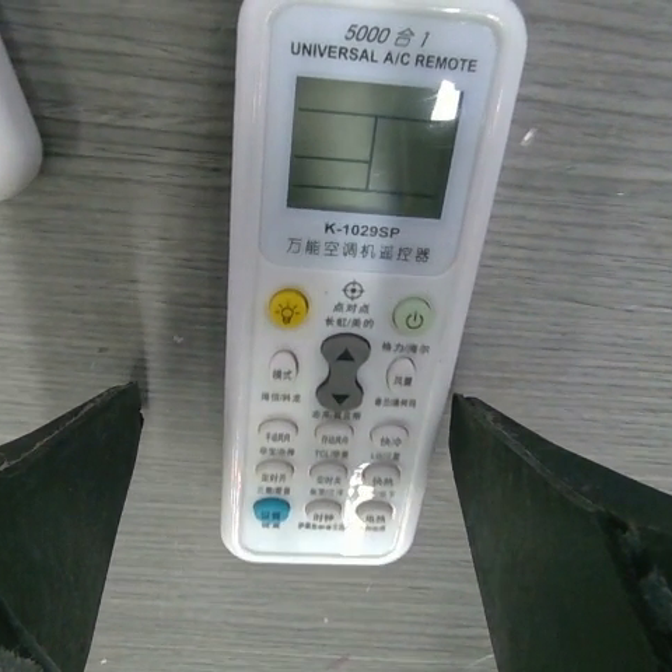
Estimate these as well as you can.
the remote at pixel column 377, row 80 forward offset from the jaw tips along the gripper's axis = 0.7 in
